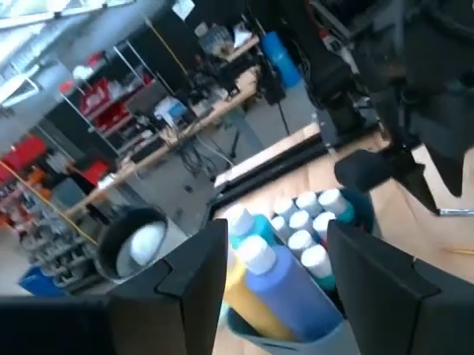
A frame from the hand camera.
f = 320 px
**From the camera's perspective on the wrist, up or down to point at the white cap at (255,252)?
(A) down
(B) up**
(A)

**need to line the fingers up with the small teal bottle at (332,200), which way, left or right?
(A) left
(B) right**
(B)

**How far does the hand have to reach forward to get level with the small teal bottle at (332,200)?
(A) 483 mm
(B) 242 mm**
(B)

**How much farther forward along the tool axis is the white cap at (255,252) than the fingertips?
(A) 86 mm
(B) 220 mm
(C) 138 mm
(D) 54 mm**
(C)

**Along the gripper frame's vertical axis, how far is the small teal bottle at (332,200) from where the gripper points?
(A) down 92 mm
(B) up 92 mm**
(A)

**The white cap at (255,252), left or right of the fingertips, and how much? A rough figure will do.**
left 7 mm

